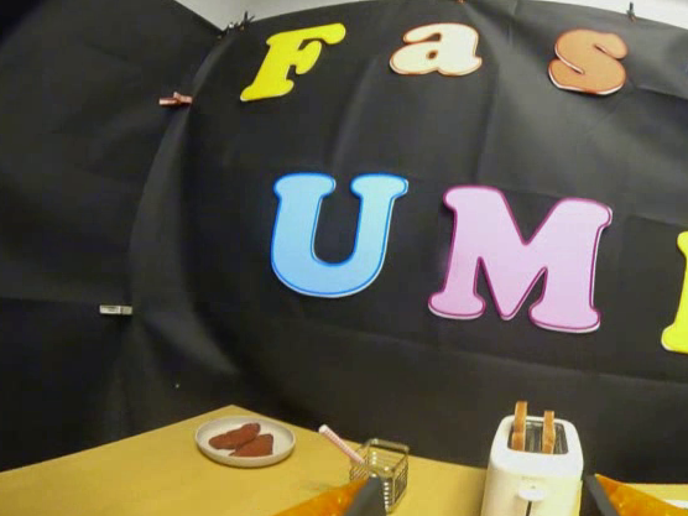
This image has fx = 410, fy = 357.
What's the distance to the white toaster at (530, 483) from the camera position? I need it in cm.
Approx. 35.2 centimeters.
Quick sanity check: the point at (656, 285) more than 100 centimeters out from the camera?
Nope.
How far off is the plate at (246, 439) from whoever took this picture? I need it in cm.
Approx. 70.4 centimeters.
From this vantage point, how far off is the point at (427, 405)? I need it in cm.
Approx. 76.1 centimeters.
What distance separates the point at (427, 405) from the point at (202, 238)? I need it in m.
Approx. 0.795 meters.
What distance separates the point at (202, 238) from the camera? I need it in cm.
Approx. 112.3 centimeters.
